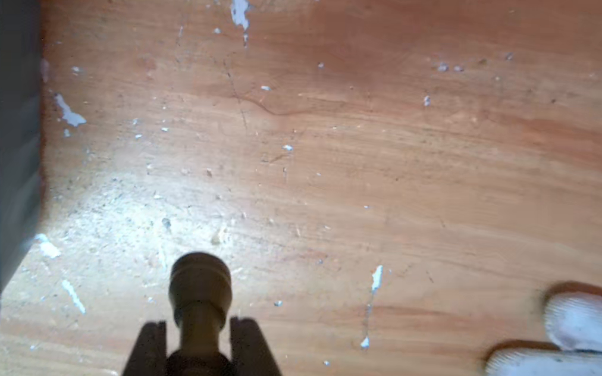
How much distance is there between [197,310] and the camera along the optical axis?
10.1 cm

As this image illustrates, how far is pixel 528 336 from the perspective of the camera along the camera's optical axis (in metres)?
0.239

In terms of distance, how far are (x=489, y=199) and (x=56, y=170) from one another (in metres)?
0.199

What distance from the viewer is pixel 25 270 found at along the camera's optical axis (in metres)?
0.184

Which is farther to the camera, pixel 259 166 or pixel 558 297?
pixel 558 297

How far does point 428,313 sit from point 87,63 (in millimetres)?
196

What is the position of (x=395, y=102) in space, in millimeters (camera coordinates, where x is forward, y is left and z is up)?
(185, -39, 36)

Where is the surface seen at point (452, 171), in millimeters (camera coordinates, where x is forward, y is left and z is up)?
(201, -64, 9)

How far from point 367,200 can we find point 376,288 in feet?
0.142

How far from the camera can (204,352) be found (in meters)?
0.090

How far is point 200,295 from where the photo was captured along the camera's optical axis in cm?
10.4

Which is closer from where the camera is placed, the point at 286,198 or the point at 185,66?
the point at 185,66

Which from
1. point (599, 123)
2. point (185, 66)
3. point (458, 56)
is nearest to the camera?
point (185, 66)

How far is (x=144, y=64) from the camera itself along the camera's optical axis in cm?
15.9

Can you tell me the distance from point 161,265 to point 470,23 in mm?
170

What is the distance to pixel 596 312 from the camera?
229 mm

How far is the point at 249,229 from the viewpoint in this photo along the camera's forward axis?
0.195 metres

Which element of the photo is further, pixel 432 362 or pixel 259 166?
pixel 432 362

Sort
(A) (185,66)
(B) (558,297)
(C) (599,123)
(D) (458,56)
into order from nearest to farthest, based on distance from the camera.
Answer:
(A) (185,66) < (D) (458,56) < (C) (599,123) < (B) (558,297)

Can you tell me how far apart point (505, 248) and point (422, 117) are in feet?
0.236

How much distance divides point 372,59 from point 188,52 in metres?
0.078

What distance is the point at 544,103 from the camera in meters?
0.197

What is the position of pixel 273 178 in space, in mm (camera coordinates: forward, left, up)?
(188, 14, 5)
